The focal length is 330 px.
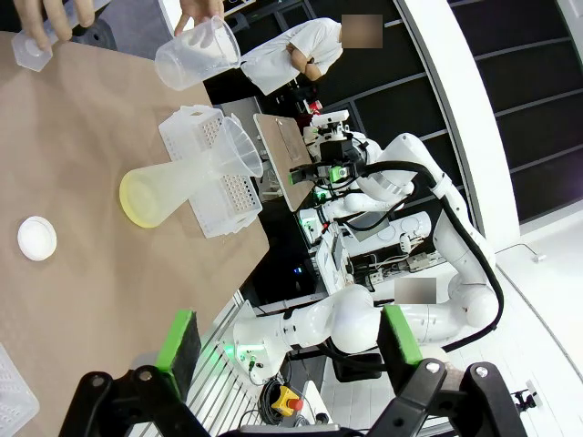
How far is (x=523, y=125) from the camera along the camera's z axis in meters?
3.57

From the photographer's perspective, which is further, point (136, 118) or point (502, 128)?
point (502, 128)

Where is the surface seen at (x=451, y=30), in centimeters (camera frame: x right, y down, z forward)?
(209.9, -253.6, 342.3)

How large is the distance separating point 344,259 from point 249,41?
3655mm

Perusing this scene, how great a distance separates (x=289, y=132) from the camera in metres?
2.34

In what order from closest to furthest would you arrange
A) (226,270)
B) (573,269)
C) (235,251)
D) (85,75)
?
(85,75)
(226,270)
(235,251)
(573,269)

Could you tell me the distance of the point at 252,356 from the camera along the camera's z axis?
85.7 cm

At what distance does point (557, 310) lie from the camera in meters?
2.33

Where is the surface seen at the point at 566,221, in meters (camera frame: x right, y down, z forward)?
(3.895, -0.042, 3.500)

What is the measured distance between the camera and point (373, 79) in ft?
13.47

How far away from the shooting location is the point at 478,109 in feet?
11.99

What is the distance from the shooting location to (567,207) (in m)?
3.62

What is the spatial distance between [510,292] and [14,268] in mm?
3899

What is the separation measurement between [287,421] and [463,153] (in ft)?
13.43

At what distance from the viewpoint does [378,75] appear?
13.350 feet

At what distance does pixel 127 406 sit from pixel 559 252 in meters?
4.45

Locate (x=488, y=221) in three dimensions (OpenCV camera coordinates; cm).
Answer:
(273.3, -4.1, 399.4)

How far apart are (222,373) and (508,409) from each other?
0.83m

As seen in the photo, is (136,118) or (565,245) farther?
(565,245)

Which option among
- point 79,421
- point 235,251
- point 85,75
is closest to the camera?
point 79,421

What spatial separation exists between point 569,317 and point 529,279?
0.88 m

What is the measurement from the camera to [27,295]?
282 millimetres

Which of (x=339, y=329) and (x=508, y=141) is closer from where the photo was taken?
(x=339, y=329)
